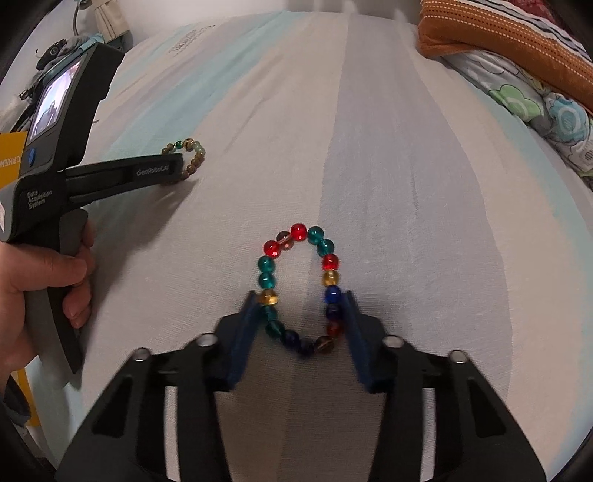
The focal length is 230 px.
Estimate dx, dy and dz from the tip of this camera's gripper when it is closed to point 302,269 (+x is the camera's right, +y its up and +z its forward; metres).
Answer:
(-0.001, 0.021, 0.001)

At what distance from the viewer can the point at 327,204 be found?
0.501 ft

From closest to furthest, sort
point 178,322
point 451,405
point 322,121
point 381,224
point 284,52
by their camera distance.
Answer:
point 451,405 → point 178,322 → point 381,224 → point 322,121 → point 284,52

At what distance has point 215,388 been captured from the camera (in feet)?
0.202

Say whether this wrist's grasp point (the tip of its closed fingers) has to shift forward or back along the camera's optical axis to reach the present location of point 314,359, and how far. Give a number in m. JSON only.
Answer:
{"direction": "back", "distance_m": 0.023}

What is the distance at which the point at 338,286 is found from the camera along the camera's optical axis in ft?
0.406

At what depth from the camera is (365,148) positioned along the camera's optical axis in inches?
7.20

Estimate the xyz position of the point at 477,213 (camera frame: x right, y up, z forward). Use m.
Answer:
(0.147, 0.024, 0.150)

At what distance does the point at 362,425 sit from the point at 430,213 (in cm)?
14.6

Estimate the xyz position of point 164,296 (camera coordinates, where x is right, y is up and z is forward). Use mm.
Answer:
(-87, -34, 121)

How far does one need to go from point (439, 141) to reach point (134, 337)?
317mm

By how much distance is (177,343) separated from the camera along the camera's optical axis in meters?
0.108

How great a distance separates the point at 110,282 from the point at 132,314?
0.037m

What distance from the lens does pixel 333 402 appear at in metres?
0.095

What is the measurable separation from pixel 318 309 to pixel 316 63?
0.378m

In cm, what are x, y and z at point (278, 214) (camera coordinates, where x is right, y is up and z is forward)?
(-1.6, 1.8, 14.9)

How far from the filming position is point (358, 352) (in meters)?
0.078

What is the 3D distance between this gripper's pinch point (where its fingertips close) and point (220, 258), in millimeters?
58

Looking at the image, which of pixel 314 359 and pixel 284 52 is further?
pixel 284 52

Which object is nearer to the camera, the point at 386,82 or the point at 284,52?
the point at 386,82

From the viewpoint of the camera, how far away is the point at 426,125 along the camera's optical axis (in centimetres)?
21.0

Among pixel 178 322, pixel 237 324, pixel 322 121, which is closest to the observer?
pixel 237 324

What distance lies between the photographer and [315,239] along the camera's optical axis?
0.445 feet

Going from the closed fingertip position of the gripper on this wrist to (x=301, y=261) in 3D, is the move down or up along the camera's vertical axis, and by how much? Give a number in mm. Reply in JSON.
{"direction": "up", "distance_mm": 25}

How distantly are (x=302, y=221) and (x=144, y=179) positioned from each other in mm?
109
